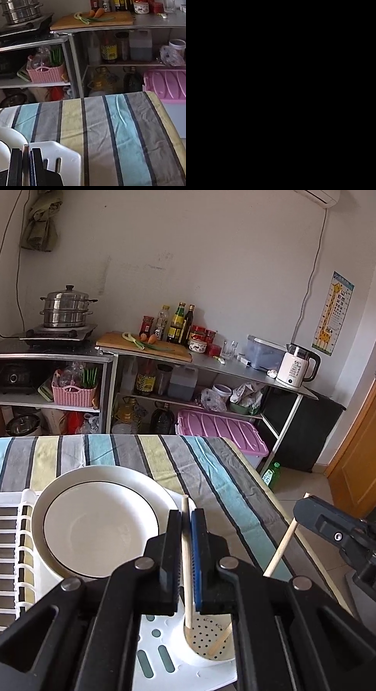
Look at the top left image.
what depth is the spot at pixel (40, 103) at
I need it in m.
0.497 m
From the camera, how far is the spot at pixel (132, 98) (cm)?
48.7 cm
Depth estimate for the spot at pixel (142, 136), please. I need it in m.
0.377 m
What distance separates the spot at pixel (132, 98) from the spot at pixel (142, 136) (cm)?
12.8 cm
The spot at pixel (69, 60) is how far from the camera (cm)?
113.3 cm
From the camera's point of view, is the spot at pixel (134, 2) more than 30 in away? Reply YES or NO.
YES
